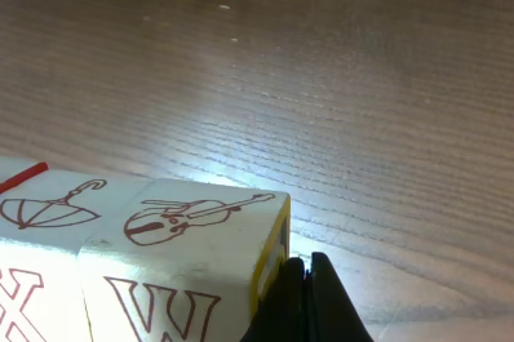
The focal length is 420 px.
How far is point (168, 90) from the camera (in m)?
0.23
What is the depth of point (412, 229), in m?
0.23
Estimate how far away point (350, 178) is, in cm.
22.9
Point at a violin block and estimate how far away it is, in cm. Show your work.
Location: (181, 261)
Edge pixels: (82, 276), (275, 276)
Size in the image = 275 - 82 = 193 px
Physical size ≈ 3.7 cm
Depth = focal length * physical size / size in the image = 420 * 3.7 / 193 = 8.1 cm
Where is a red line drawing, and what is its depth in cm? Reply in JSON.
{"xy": [149, 231], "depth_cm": 8.5}
